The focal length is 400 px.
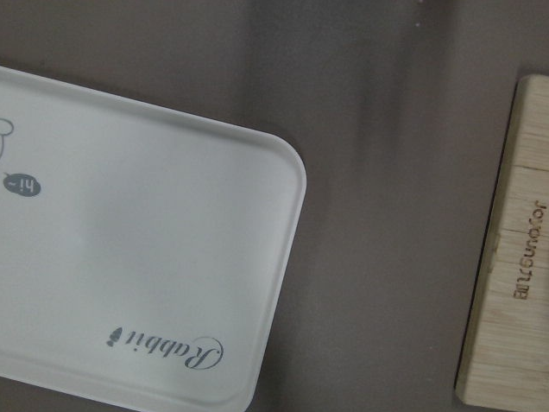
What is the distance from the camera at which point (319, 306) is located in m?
0.299

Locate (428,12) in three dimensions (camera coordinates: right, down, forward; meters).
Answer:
(0.109, -0.136, 0.280)

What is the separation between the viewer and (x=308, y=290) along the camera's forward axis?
0.980 feet

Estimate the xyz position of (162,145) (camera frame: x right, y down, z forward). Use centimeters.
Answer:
(-8.2, -4.4, 29.4)

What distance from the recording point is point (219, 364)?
0.305 metres

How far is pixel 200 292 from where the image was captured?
0.987 feet

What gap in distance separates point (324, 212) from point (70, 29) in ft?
0.748

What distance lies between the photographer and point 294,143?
0.954 feet

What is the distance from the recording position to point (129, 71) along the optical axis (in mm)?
290

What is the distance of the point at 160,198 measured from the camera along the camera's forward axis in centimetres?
29.7

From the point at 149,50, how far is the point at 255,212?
14.0 cm

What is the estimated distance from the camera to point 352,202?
293 millimetres

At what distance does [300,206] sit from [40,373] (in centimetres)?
24.1

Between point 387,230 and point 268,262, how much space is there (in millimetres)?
91

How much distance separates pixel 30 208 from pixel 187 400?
18.9cm

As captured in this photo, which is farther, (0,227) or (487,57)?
(0,227)

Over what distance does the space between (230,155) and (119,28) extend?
0.122 meters

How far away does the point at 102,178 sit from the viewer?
29.7cm

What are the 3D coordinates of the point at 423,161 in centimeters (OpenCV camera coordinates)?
(10.8, -3.2, 28.8)
